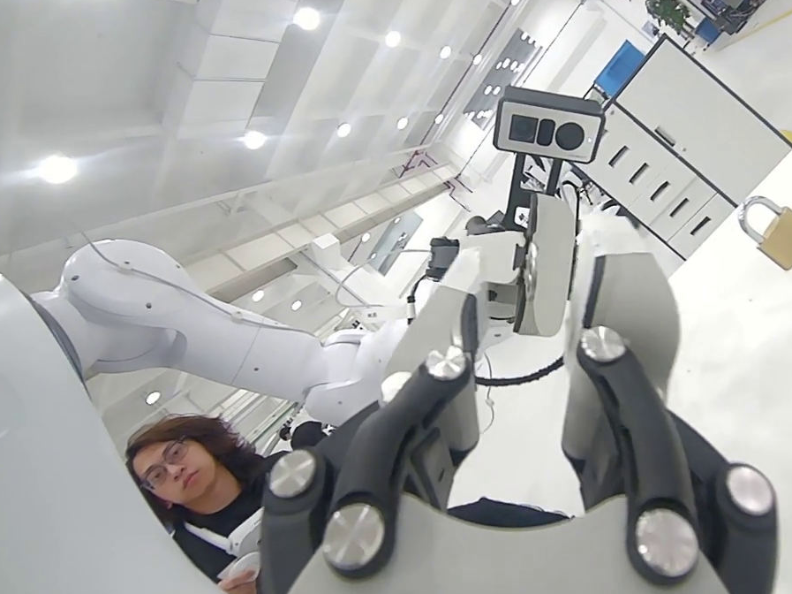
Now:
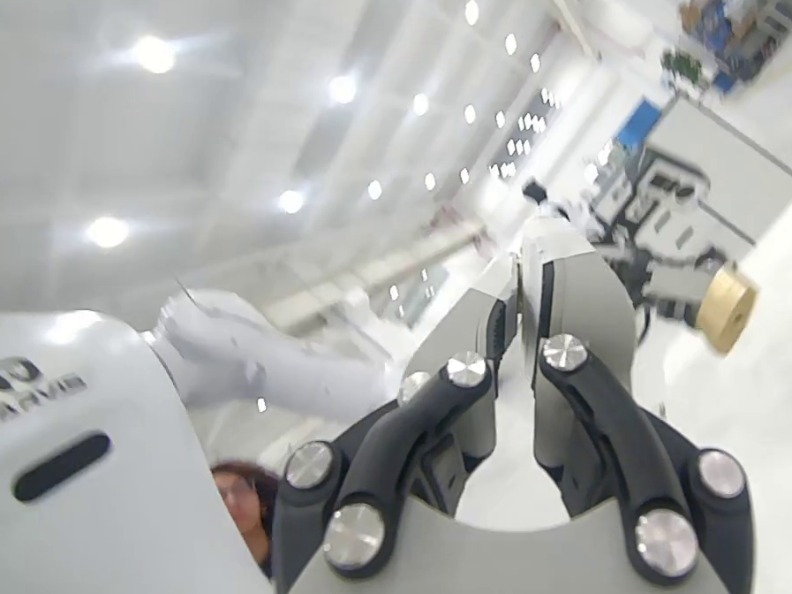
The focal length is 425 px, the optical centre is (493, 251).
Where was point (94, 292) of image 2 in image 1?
[47, 231]
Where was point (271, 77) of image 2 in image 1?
[227, 2]
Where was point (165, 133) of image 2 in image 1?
[110, 62]
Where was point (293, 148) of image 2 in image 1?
[254, 83]
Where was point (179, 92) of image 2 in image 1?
[124, 17]
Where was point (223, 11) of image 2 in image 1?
out of view
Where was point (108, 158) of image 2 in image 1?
[49, 91]
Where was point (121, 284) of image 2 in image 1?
[73, 227]
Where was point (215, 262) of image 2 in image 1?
[174, 205]
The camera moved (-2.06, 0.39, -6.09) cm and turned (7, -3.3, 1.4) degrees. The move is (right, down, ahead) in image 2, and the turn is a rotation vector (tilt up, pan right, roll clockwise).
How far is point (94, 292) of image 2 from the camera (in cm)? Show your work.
Same point in image 1: (47, 231)
Lens distortion: too large to triangulate
Depth ≈ 309.3 cm
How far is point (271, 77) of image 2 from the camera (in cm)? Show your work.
Same point in image 1: (227, 2)
Lens distortion: too large to triangulate
Depth ≈ 325.1 cm
